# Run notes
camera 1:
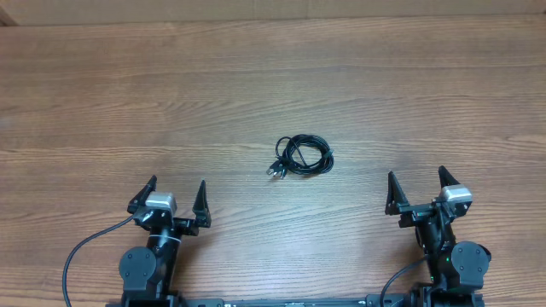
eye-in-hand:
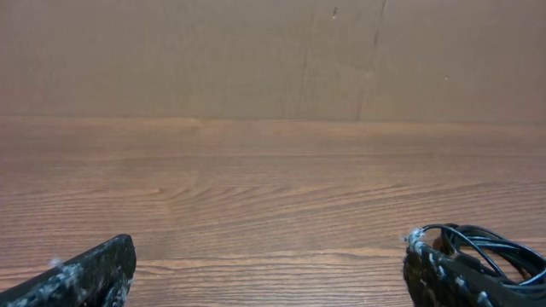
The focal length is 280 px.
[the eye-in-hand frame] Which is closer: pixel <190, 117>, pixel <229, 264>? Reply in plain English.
pixel <229, 264>
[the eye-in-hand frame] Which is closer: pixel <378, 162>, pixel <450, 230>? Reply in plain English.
Pretty sure it's pixel <450, 230>.
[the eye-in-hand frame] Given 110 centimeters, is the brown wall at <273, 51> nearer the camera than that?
yes
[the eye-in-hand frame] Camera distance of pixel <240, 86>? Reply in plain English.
58.4 centimeters or so.
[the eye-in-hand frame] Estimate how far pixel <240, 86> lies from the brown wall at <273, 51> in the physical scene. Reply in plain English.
9.9 centimeters
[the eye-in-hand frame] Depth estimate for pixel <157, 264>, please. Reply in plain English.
Around 28.0 centimeters.
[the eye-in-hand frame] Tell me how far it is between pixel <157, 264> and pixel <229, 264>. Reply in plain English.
approx 7.2 centimeters
